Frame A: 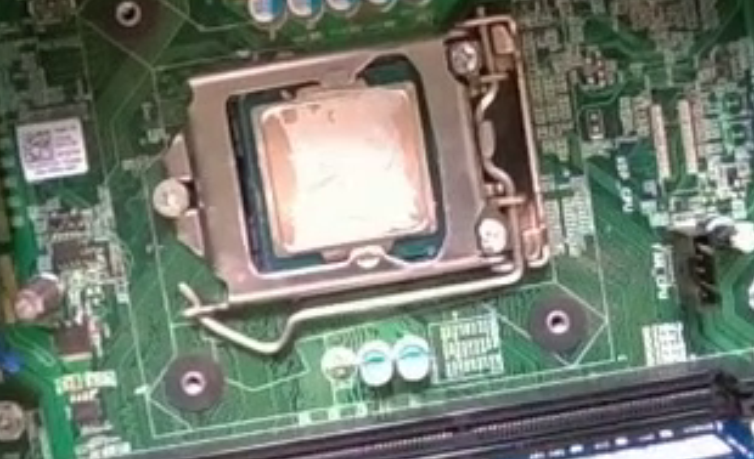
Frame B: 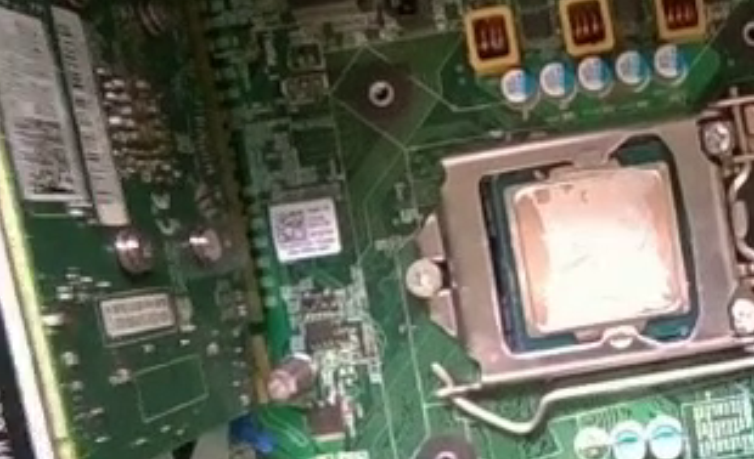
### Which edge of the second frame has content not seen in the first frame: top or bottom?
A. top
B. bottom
A

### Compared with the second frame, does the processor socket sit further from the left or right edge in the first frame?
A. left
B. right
B

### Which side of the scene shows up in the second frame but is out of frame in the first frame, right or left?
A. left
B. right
A

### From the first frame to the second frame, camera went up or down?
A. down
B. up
B

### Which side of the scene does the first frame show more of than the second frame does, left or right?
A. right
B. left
A

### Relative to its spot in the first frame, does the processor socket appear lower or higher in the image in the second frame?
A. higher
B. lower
B

